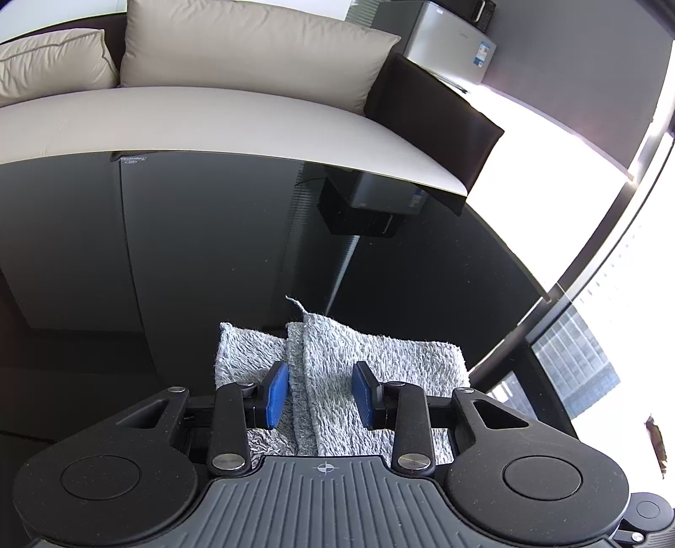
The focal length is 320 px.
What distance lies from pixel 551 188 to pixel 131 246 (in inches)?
52.53

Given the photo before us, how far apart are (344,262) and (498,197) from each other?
1281 mm

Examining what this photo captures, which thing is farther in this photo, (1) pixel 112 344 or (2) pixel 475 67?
(2) pixel 475 67

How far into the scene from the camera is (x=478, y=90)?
1151mm

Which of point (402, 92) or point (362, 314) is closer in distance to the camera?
point (362, 314)

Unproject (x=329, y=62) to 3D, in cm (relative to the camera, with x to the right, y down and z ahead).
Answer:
(0.8, -78.5, 86.7)

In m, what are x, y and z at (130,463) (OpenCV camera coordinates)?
(-0.043, 0.037, 0.052)

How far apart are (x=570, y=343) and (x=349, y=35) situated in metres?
1.104

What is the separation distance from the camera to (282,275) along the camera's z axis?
236mm

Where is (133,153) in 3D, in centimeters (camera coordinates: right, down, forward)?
(-24.5, -17.7, 31.7)

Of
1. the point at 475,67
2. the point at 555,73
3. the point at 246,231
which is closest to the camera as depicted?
the point at 246,231

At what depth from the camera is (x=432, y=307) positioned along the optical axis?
0.851 feet

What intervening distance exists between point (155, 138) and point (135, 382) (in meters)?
0.502

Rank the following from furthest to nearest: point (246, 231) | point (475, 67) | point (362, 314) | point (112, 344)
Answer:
point (475, 67) > point (246, 231) > point (362, 314) > point (112, 344)

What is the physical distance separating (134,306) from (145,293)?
13 millimetres

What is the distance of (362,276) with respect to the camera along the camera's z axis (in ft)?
0.858

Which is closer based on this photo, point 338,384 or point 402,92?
point 338,384

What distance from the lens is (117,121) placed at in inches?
19.23

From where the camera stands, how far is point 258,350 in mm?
176

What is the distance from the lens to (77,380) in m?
0.132

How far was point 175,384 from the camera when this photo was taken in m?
0.154

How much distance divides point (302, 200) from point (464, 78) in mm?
1353

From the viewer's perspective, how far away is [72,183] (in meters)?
0.248
